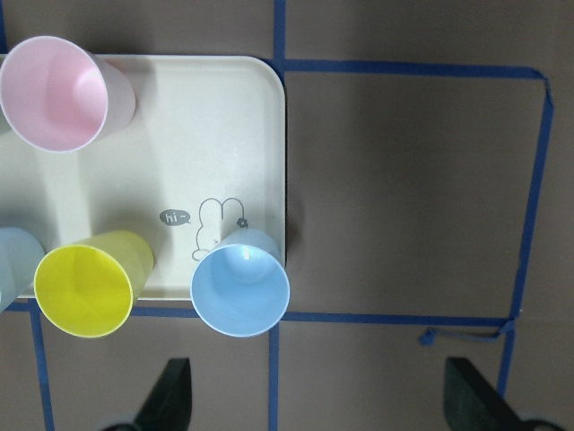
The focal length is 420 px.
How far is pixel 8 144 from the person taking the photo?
372 mm

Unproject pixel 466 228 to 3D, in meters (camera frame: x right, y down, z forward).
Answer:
(0.168, 0.011, 0.394)

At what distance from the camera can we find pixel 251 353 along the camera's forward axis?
42.8 cm

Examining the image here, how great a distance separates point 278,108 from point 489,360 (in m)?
0.331

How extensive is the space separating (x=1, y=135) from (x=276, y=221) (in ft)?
0.845

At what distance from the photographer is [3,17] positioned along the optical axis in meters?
0.350

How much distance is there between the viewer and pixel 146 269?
0.370 meters

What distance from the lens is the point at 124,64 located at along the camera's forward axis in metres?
0.355

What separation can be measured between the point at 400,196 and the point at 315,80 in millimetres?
130

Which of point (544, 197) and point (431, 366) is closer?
point (544, 197)

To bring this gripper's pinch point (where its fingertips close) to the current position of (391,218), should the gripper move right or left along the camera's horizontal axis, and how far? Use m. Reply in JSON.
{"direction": "right", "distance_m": 0.084}

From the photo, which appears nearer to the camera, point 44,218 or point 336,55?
point 336,55

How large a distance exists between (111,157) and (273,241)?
166mm

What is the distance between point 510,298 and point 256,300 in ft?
0.829

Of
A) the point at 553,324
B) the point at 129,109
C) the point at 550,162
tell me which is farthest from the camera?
the point at 553,324

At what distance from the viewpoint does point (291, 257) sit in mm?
403

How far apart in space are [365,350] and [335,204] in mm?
157

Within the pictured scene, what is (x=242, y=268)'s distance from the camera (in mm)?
400

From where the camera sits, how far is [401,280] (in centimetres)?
40.7

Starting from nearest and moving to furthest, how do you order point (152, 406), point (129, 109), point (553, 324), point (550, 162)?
1. point (152, 406)
2. point (129, 109)
3. point (550, 162)
4. point (553, 324)

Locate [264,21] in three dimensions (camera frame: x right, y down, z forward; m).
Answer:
(-0.021, -0.165, 0.350)

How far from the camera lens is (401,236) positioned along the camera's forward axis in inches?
15.60

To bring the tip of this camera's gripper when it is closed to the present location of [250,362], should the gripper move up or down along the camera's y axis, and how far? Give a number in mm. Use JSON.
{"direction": "down", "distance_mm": 93}

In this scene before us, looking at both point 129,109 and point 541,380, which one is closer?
point 129,109

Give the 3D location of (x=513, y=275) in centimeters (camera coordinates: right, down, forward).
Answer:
(21.8, 5.6, 40.5)

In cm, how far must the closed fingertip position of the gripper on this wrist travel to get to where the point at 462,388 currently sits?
5.2

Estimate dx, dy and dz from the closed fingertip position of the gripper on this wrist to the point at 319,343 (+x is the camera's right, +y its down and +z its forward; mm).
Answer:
(19, 71, 264)
